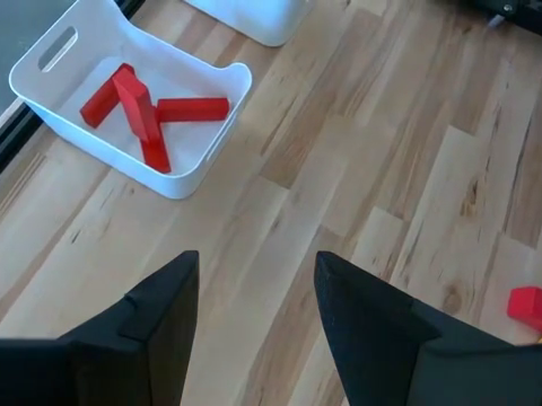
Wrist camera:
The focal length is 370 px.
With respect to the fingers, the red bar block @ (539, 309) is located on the right.
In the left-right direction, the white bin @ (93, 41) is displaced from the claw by 16 centimetres to the left.
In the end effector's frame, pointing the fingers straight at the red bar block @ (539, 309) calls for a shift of 28 centimetres to the right and 15 centimetres down.
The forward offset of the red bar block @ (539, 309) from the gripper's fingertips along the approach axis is 19 centimetres.
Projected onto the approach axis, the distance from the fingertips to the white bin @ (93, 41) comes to 34 centimetres.
